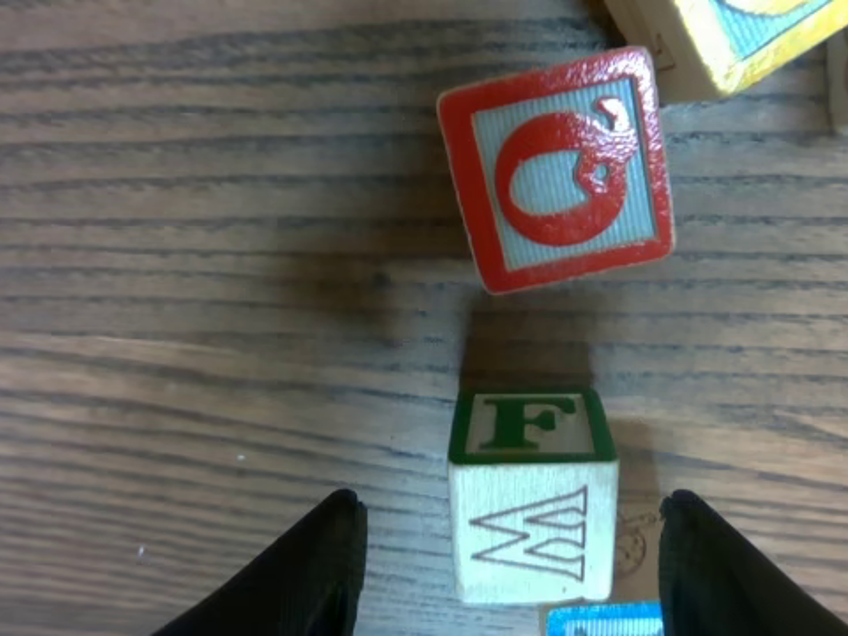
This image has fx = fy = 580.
Question: If the camera pans right, does the yellow cube at x=718, y=41 leave the frame earlier or later than whatever is at the centre right now?
A: earlier B: later
Answer: B

Question: With the camera held level facing north, which way from centre lies the yellow cube at x=718, y=41, east or west?
A: east B: west
Answer: A

